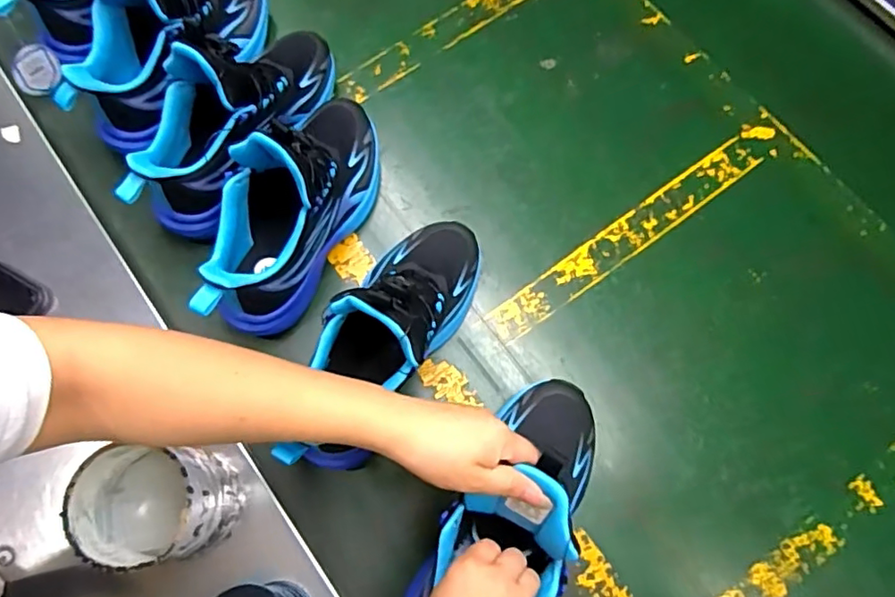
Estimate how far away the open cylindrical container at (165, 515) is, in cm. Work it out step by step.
Edge pixels: (62, 505), (245, 505)
True span: about 13.3 cm
Span in pixels = 245 - 62 = 183 px
Focal length: about 580 px
Depth = focal length * true span / span in pixels = 580 * 13.3 / 183 = 42.2 cm
